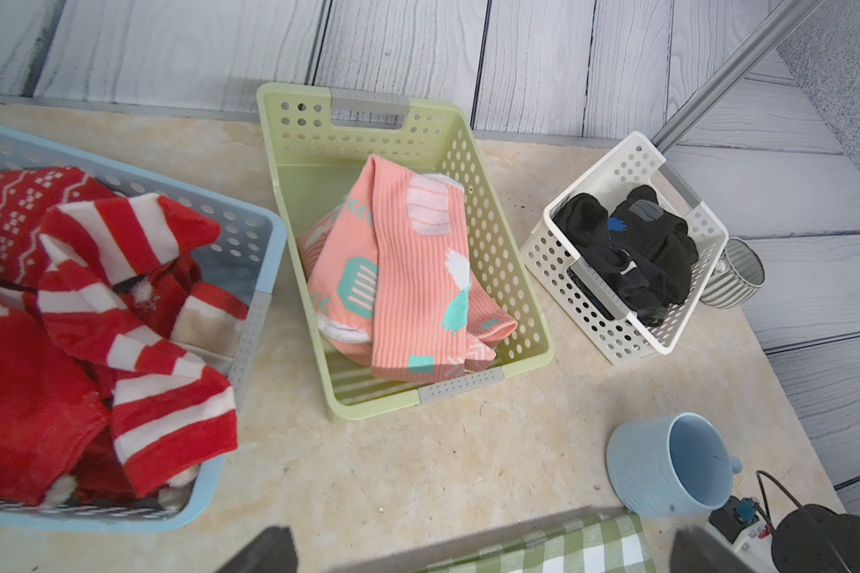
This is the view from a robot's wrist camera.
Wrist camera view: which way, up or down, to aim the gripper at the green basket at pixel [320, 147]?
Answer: That's a move up.
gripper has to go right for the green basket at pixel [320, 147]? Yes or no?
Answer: No.
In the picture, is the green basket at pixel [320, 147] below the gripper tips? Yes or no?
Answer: No.
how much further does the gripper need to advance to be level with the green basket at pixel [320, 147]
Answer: 0.381 metres from the fingertips.
